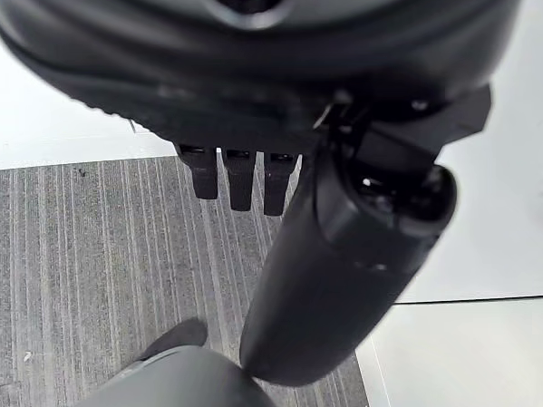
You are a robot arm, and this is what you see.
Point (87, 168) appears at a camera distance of 62 centimeters.
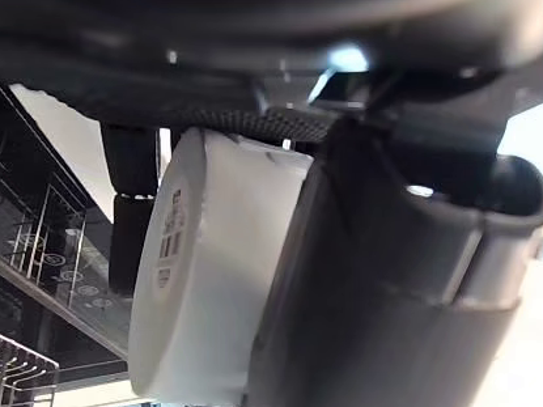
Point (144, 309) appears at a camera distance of 10 centimeters.
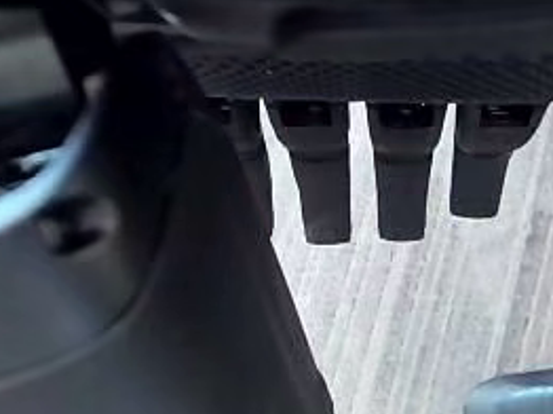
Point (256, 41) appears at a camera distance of 7 centimeters.
